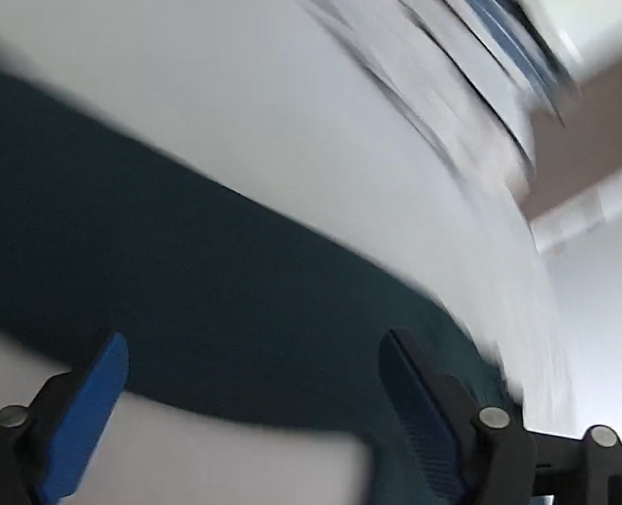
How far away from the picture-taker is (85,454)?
7.4cm

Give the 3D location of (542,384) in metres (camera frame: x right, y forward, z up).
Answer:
(0.460, 0.708, -0.264)

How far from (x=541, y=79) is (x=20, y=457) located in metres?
0.853

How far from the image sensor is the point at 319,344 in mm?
247

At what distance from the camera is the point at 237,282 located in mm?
218

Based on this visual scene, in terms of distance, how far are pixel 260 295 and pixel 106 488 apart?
0.129 metres

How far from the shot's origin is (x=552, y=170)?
236.7 centimetres

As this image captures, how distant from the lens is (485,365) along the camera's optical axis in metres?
0.438

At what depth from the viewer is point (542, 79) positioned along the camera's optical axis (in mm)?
656

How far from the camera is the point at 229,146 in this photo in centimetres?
26.4

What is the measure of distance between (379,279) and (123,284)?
221 millimetres

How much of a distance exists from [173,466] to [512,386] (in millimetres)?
536

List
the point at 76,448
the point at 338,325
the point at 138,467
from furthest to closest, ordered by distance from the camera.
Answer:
the point at 338,325 → the point at 138,467 → the point at 76,448

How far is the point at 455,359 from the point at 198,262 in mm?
277

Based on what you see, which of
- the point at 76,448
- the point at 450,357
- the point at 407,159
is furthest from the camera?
the point at 407,159

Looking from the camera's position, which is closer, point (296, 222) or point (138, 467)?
point (138, 467)

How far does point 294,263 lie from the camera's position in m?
0.261

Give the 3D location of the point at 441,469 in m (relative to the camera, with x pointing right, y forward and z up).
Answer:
(0.028, 0.076, -0.045)

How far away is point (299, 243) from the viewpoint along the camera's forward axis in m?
0.275

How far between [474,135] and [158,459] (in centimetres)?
66.8

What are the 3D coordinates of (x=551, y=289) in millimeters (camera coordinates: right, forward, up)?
(828, 1269, -139)

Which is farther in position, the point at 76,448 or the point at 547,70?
the point at 547,70
